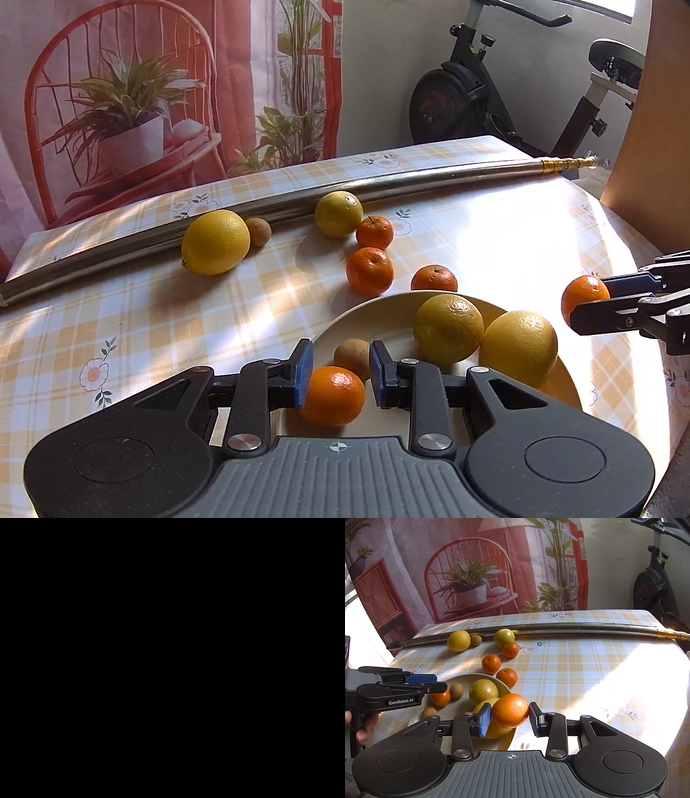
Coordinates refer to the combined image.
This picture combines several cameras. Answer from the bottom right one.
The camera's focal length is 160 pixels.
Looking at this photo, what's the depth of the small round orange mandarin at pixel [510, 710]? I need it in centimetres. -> 12.9 centimetres
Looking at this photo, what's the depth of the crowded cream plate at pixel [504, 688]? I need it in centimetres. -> 25.1 centimetres
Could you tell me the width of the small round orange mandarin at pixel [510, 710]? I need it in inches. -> 1.2 inches
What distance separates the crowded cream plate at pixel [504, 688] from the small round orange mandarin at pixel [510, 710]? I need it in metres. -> 0.122 metres
